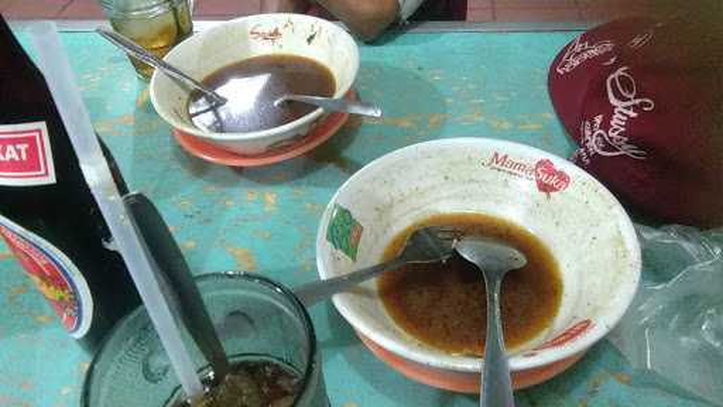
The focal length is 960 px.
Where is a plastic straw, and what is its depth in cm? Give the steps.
Pixel: (112, 199)
Endpoints: (36, 24), (194, 397)
Apparent span = √((194 - 36)² + (397 - 24)²) = 405 px
Real span ≈ 15.2 cm
Distance from the camera = focal length × real span / apparent span = 960 × 15.2 / 405 = 36.0 cm
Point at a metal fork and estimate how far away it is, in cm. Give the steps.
Pixel: (410, 253)
Endpoints: (300, 298), (461, 232)
Apparent span = √((461 - 300)² + (298 - 232)²) = 174 px
Real span ≈ 9.4 cm
Distance from the camera = focal length × real span / apparent span = 960 × 9.4 / 174 = 51.9 cm
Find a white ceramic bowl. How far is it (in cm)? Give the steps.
Pixel: (500, 195)
Endpoints: (319, 226), (638, 266)
Apparent span = √((638 - 319)² + (266 - 226)²) = 321 px
Real span ≈ 17.5 cm
Distance from the camera = focal length × real span / apparent span = 960 × 17.5 / 321 = 52.3 cm
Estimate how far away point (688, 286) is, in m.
0.498
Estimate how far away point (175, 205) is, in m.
0.593
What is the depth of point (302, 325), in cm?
41.7
